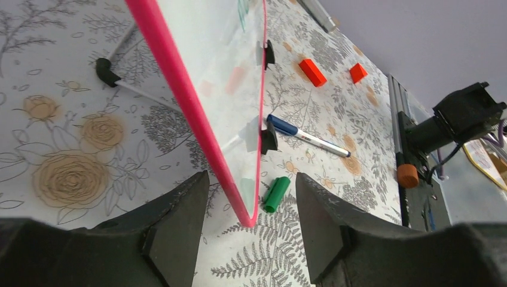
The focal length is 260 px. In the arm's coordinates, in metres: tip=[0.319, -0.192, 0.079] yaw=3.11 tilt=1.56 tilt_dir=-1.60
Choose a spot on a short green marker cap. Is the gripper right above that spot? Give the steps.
Short green marker cap: pixel (277, 191)
Spot straight below the gripper: (244, 183)
Offset right in the image ≈ 0.066 m
Offset up in the image ≈ 0.041 m, ignoring height (the point only appears below the landing spot because of the viewpoint)
Image right, in the arm's axes = (cos(yaw), sin(yaw)) = (cos(3.11), sin(3.11)) = (-1.000, 0.032)
Image up, in the arm's axes = (-sin(yaw), cos(yaw)) = (-0.032, -1.000)
Move = offset right · image right + offset up · image up = 0.066 · (-1.000, 0.032) + 0.041 · (-0.032, -1.000) = (-0.067, -0.039) m
Goal = tip + move = (0.319, -0.192) + (-0.067, -0.039) = (0.252, -0.231) m
Distance to move = √((-0.067)² + (-0.039)²) = 0.078 m
Lined up (within 0.02 m)? 0.078 ≥ 0.02, so no
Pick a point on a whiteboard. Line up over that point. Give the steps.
Whiteboard: pixel (205, 35)
Spot straight below the gripper: (244, 183)
Offset right in the image ≈ -0.055 m
Offset up in the image ≈ 0.023 m
Image right, in the arm's axes = (cos(yaw), sin(yaw)) = (cos(3.11), sin(3.11)) = (-1.000, 0.032)
Image up, in the arm's axes = (-sin(yaw), cos(yaw)) = (-0.032, -1.000)
Move = offset right · image right + offset up · image up = -0.055 · (-1.000, 0.032) + 0.023 · (-0.032, -1.000) = (0.054, -0.025) m
Goal = tip + move = (0.319, -0.192) + (0.054, -0.025) = (0.373, -0.217) m
Distance to move = √(0.054² + (-0.025)²) = 0.060 m
Lined up before moving (within 0.02 m)? 0.060 ≥ 0.02, so no
